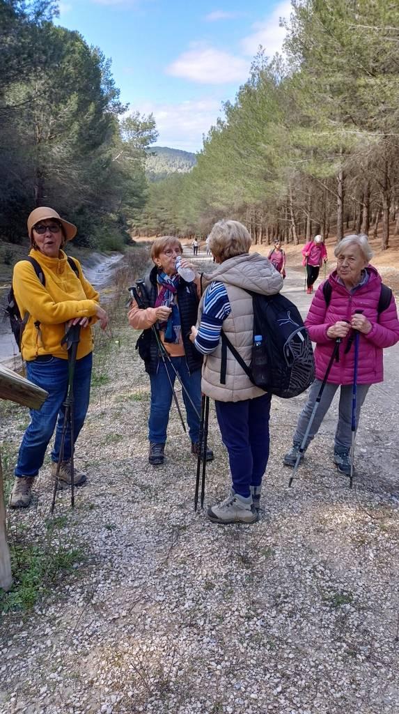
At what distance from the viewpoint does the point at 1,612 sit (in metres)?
2.23

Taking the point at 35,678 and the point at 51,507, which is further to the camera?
the point at 51,507

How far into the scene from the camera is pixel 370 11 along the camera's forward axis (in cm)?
1036

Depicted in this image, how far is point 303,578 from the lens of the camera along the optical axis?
244 cm

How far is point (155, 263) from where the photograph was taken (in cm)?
333

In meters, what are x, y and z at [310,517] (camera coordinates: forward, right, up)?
(2.97, 0.79, -1.14)

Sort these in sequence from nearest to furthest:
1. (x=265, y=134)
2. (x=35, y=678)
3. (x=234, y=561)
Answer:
(x=35, y=678)
(x=234, y=561)
(x=265, y=134)

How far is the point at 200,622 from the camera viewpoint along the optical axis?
2176 mm

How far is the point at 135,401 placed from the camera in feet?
17.4

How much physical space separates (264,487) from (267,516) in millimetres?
384

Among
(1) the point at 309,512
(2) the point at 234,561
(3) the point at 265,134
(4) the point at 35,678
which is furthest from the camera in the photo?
(3) the point at 265,134

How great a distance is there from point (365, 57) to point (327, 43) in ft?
5.19

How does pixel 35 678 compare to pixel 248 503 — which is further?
pixel 248 503

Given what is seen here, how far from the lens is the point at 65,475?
338 cm

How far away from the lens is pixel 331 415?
4793 millimetres

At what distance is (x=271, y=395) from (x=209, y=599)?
47.9 inches

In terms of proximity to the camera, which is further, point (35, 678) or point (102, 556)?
point (102, 556)

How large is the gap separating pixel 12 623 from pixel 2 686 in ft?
1.09

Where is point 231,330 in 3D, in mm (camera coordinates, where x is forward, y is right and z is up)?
(2418, 185, 155)

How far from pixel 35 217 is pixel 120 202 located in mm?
33987

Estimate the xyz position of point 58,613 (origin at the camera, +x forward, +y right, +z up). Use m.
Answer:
(2.23, -0.75, -1.36)

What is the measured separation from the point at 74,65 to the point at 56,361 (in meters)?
27.0

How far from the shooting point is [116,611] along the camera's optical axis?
2.25 meters
